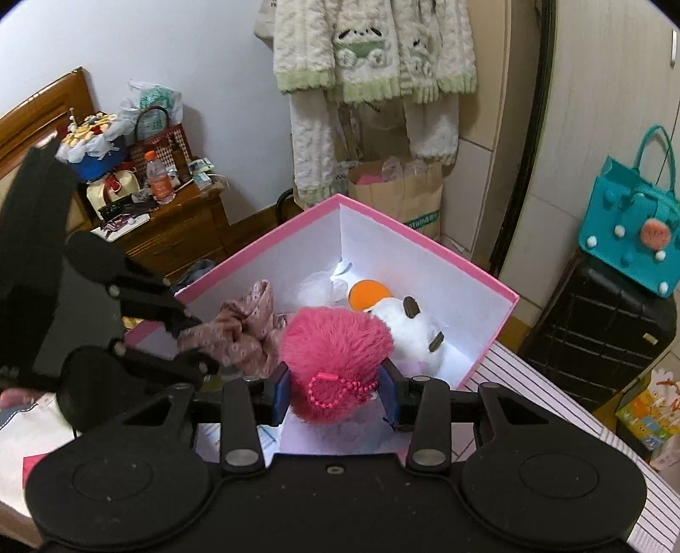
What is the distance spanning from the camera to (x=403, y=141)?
1071mm

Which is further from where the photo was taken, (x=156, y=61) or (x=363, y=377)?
(x=156, y=61)

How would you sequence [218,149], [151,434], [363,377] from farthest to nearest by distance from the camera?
[218,149] → [363,377] → [151,434]

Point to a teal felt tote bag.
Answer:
[633,221]

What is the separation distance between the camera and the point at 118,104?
0.763 meters

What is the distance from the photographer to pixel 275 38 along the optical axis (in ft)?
1.653

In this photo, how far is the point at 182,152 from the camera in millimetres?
835

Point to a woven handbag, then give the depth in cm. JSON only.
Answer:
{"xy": [157, 141], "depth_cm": 85.5}

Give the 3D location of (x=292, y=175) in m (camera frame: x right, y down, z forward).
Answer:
(-0.201, -0.558, 1.419)

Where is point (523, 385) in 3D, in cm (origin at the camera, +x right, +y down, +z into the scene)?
(19.2, 9.3, 27.1)

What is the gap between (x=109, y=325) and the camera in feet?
0.454

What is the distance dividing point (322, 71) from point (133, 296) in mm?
610

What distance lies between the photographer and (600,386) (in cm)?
62.0

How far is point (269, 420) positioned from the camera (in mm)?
106

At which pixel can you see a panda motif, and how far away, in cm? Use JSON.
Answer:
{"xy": [374, 55], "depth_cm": 56.6}

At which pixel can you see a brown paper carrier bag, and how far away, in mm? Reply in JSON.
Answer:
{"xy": [404, 200], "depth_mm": 935}

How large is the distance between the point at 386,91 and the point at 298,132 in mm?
244

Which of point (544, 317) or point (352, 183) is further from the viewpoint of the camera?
point (352, 183)

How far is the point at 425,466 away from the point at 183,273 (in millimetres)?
1052

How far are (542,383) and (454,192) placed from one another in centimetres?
98.1

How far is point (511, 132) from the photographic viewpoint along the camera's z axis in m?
0.828
